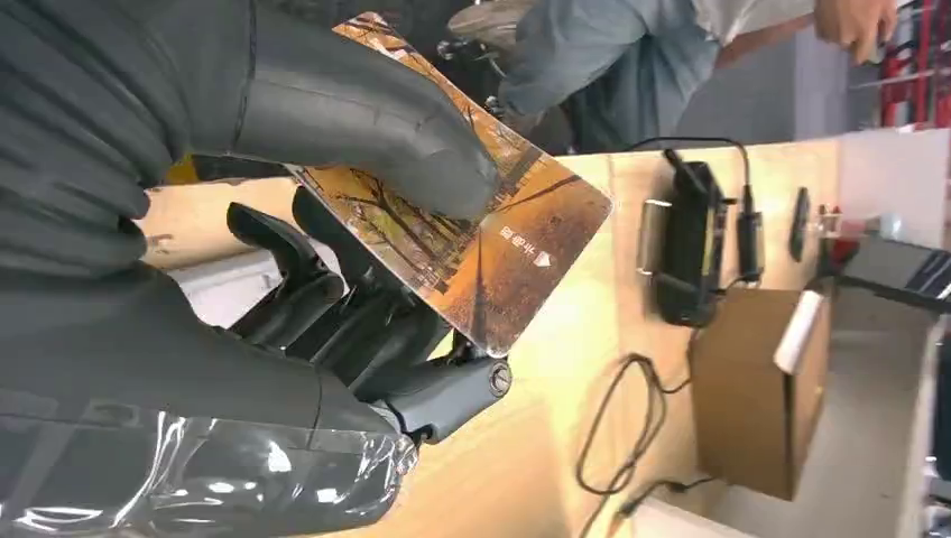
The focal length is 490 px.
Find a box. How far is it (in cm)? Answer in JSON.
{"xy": [760, 350], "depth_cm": 61.9}
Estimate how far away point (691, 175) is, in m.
0.54
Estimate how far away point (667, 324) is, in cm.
62.0
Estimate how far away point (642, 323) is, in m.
0.57
